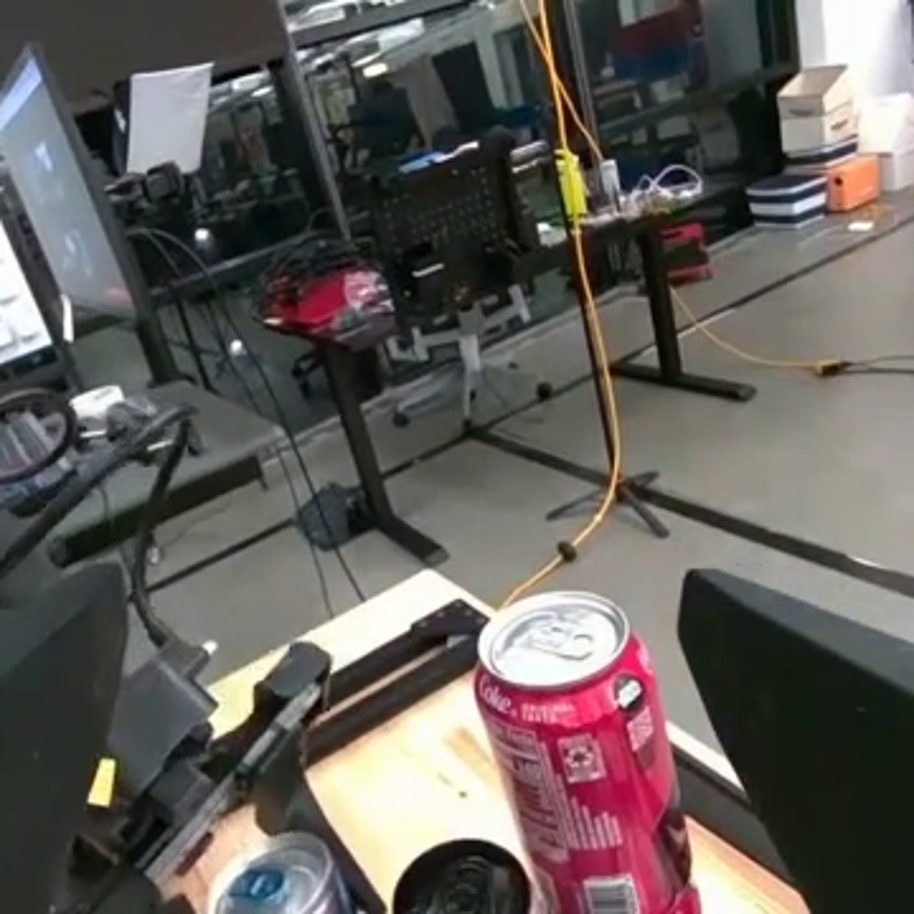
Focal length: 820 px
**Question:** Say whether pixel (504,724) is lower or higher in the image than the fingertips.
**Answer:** lower

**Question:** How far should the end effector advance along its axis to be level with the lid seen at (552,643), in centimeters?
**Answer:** 15.7

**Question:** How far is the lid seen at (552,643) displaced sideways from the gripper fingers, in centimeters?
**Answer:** right 6.3

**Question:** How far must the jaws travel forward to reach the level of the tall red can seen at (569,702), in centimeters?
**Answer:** 13.3

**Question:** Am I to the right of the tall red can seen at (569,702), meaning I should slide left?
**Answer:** nope

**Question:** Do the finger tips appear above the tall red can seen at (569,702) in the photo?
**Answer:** yep

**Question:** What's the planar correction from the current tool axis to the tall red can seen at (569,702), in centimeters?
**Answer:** right 6.4, down 11.8

